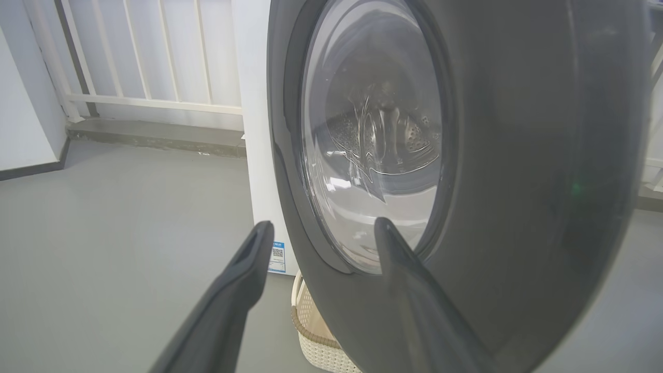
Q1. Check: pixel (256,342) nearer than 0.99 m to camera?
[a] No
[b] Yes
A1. b

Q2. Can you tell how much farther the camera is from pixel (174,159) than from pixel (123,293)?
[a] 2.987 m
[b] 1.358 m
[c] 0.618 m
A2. c

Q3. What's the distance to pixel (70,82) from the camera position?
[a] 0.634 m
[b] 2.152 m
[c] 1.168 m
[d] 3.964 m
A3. c

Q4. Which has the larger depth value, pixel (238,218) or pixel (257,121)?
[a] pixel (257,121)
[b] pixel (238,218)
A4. b

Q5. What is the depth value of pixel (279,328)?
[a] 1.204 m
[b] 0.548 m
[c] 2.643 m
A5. b

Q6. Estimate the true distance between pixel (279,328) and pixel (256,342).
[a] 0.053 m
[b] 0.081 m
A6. a

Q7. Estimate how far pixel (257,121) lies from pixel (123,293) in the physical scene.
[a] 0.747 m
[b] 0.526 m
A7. b

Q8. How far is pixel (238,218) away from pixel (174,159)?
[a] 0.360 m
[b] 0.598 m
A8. b

